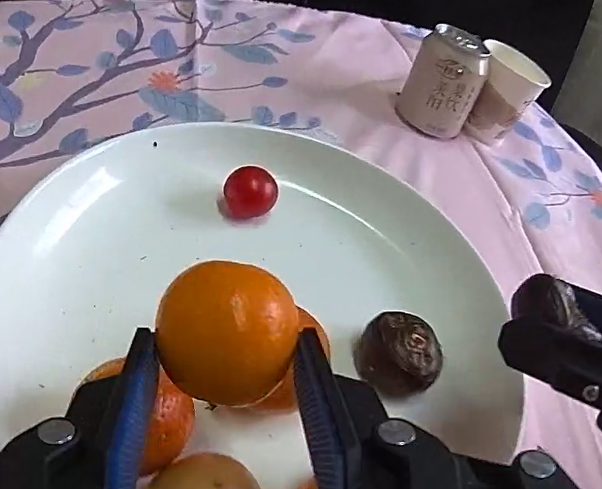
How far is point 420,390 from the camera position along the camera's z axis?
213 mm

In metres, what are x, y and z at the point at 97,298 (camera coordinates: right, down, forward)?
(-0.094, 0.026, 0.206)

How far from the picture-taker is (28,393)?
0.155 m

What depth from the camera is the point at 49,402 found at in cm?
16.2

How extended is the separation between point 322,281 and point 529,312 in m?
0.129

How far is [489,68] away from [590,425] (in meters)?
0.302

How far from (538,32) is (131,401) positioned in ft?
5.029

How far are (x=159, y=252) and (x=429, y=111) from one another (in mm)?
276

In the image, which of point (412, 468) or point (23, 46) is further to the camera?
point (23, 46)

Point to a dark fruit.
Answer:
[399,355]

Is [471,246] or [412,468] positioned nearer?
[412,468]

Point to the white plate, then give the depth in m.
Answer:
[77,258], 0.211 m

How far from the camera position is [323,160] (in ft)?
0.966

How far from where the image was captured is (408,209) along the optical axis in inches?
11.29

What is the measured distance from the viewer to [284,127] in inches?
13.99

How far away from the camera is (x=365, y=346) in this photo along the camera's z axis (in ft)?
0.725

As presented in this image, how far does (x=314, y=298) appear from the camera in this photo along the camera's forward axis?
25.2cm

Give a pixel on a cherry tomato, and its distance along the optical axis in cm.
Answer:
[251, 192], 25.9 cm

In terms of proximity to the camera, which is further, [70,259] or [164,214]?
[164,214]

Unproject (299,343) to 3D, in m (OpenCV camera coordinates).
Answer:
(0.000, 0.024, 0.116)
